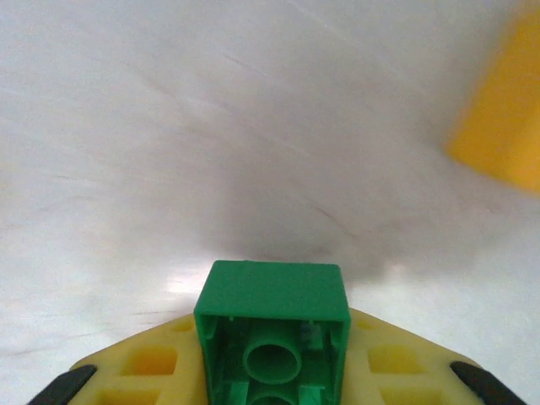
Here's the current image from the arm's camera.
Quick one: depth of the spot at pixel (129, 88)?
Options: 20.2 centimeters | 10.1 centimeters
10.1 centimeters

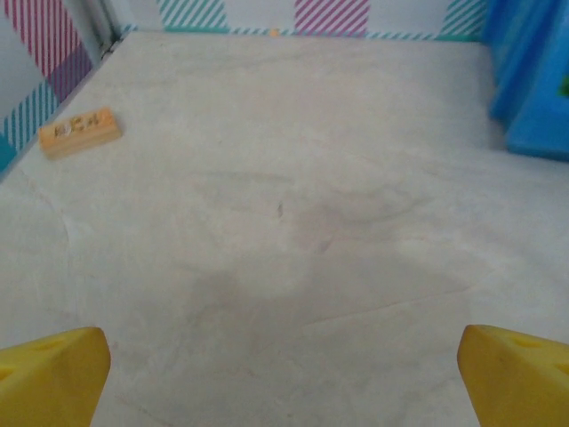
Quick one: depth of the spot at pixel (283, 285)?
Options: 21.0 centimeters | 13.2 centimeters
21.0 centimeters

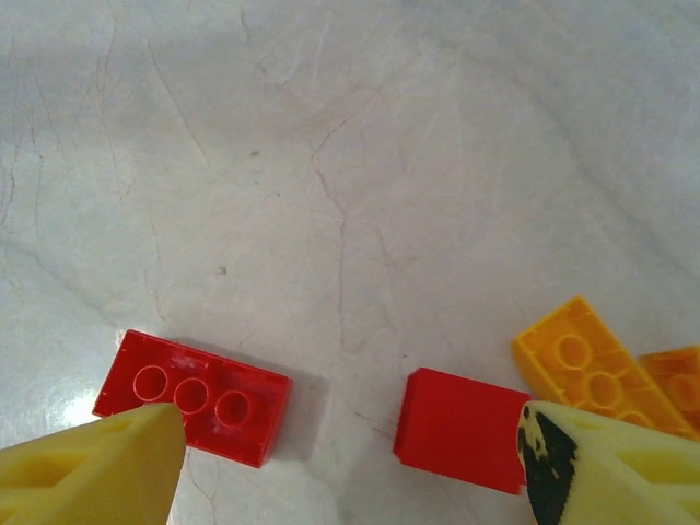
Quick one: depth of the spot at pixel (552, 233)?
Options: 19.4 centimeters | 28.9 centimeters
19.4 centimeters

